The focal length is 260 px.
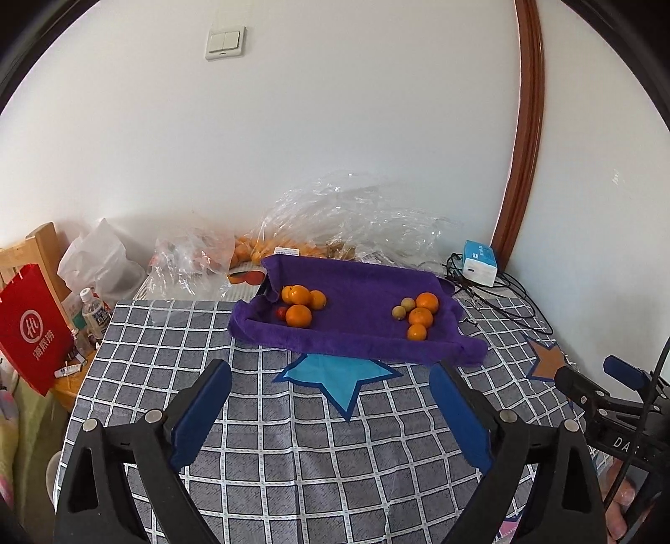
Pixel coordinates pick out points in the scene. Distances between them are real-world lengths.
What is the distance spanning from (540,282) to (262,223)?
744 millimetres

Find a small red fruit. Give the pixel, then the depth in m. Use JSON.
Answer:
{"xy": [281, 312], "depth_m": 0.396}

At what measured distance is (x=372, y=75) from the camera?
0.42 meters

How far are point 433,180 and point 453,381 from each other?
62.4 centimetres

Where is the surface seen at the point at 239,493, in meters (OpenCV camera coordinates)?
(-0.093, 0.206, 0.189)

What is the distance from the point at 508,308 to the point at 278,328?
1.664 ft

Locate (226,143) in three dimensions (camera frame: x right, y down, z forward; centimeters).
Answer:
(-23.7, -33.3, 47.9)

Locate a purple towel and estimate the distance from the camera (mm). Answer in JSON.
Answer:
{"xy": [356, 293], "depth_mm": 485}

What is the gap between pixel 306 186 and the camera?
0.56m

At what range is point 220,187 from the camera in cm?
53.4

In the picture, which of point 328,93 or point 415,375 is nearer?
point 415,375

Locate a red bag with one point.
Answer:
(33, 327)

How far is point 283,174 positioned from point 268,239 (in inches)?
6.18

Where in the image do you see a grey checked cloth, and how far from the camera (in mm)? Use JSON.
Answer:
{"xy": [292, 440], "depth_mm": 244}

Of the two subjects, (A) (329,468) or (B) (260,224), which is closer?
(A) (329,468)

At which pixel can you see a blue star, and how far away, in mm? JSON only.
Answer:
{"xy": [339, 377], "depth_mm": 335}

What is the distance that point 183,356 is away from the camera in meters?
0.33

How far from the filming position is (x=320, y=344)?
353 millimetres

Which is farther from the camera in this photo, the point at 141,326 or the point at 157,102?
the point at 157,102

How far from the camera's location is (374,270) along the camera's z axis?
0.51 metres

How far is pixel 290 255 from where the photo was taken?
1.686ft

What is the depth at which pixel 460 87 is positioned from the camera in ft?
1.43
